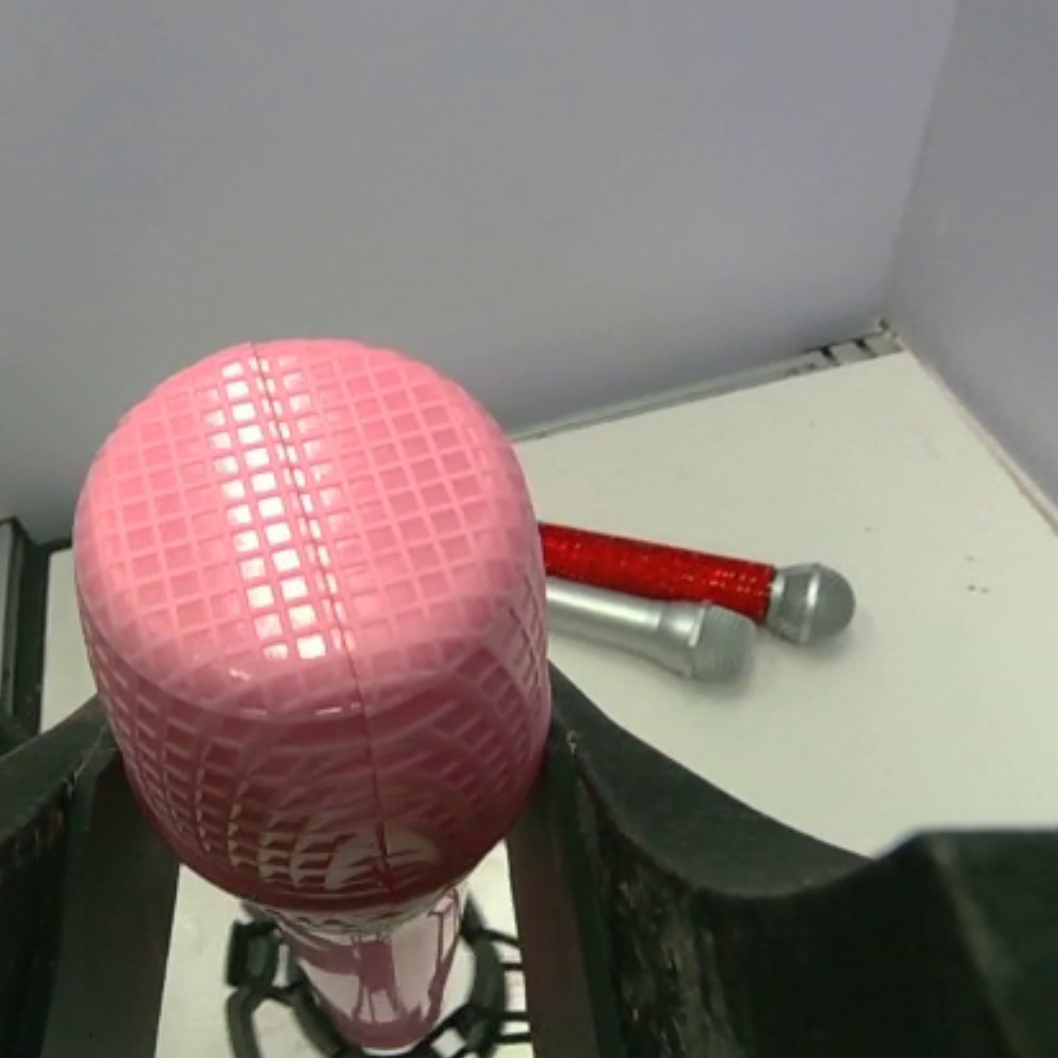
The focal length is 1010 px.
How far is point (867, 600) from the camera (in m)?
0.658
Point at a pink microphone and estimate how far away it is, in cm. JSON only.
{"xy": [311, 544], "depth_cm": 8.5}
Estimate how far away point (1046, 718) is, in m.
0.589
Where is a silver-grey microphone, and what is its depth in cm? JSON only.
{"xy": [698, 639], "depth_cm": 61.2}
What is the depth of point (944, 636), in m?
0.633
